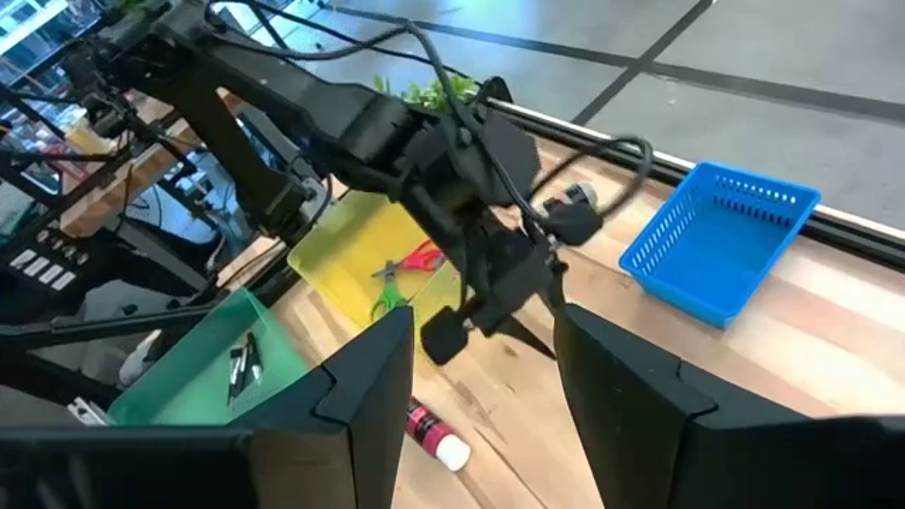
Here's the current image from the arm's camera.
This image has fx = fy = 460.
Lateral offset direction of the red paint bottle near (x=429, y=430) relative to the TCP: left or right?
Left
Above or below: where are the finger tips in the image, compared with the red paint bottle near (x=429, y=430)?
Above
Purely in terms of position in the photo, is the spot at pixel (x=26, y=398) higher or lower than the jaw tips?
Lower
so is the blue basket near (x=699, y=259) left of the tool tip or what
No
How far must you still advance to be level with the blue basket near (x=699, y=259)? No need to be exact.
35 cm
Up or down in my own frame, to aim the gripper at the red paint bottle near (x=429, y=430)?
Down
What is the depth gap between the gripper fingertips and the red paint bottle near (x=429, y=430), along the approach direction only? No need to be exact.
27 cm
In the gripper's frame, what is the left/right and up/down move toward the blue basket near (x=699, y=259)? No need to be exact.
25 cm to the right / 12 cm down
